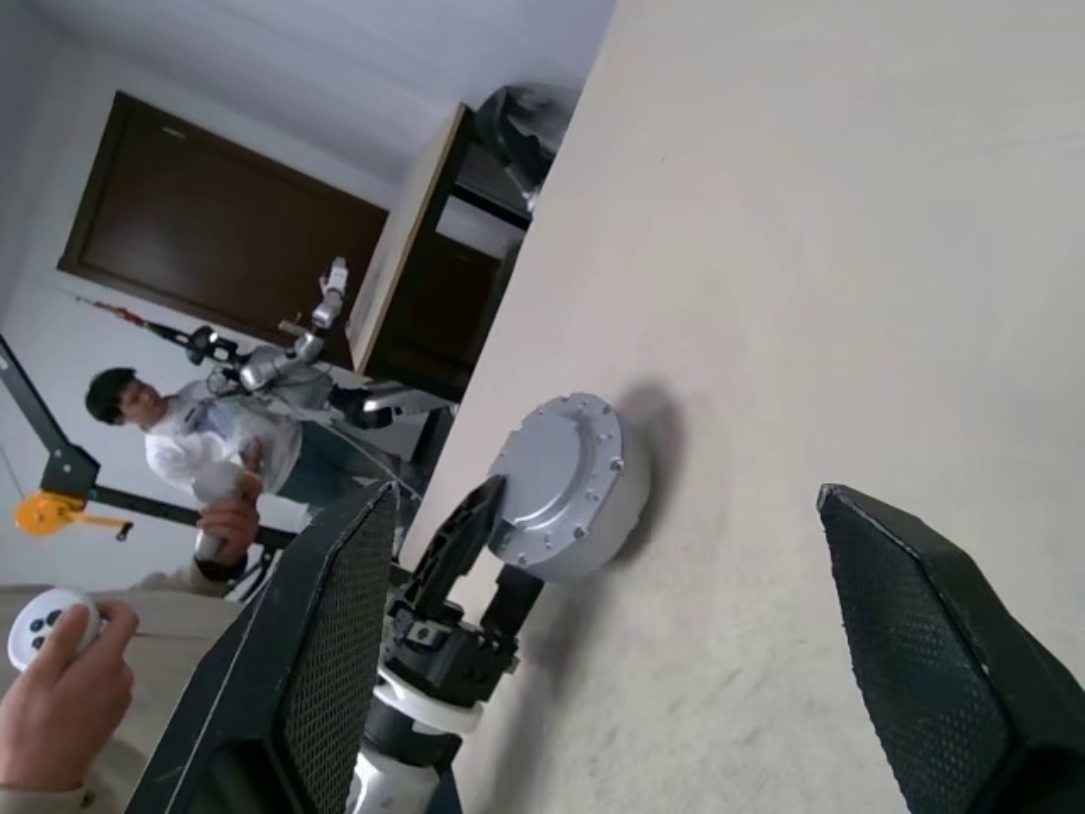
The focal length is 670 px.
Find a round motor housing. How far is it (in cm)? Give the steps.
Location: (573, 467)
Endpoints: (521, 569), (613, 410)
Apparent span = sqrt((613 - 521)**2 + (569 - 410)**2) = 184 px
Real span ~ 8.5 cm
Distance = focal length * real span / apparent span = 670 * 8.5 / 184 = 31.0 cm
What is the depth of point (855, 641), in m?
0.092
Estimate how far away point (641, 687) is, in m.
0.273
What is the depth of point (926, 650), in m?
0.074
